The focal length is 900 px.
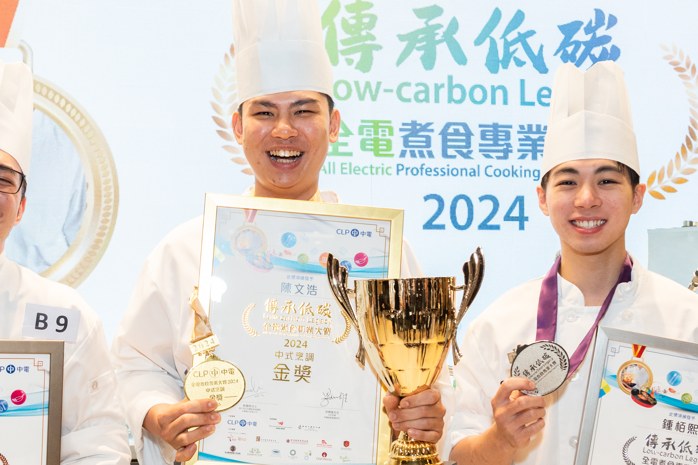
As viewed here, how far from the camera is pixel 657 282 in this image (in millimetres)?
1861

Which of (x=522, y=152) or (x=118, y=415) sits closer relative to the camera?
(x=118, y=415)

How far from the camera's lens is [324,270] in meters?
1.67

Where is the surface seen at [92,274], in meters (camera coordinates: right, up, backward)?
(-1.28, -0.21, -4.40)

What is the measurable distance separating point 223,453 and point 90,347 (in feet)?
1.00

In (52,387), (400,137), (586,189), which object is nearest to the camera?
(52,387)

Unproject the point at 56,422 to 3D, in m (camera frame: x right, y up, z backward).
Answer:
(-0.47, -0.31, -1.40)

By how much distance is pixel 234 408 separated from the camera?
5.21 ft

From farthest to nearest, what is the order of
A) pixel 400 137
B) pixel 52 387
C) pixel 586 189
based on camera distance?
1. pixel 400 137
2. pixel 586 189
3. pixel 52 387

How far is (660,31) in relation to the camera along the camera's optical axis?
206 inches

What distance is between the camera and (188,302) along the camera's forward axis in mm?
1770

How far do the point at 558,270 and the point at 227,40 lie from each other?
3113 mm

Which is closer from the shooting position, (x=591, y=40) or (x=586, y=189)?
(x=586, y=189)

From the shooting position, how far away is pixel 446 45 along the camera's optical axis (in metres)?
4.88

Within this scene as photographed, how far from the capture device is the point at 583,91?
6.11 ft

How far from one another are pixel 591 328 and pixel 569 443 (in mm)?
230

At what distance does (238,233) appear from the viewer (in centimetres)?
167

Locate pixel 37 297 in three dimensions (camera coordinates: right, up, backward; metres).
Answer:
(-0.56, -0.11, -1.57)

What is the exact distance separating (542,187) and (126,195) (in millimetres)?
2989

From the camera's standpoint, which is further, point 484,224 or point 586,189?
point 484,224

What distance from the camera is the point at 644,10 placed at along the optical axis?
17.1 ft

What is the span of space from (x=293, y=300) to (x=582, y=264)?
59cm

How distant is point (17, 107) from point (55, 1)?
304 centimetres
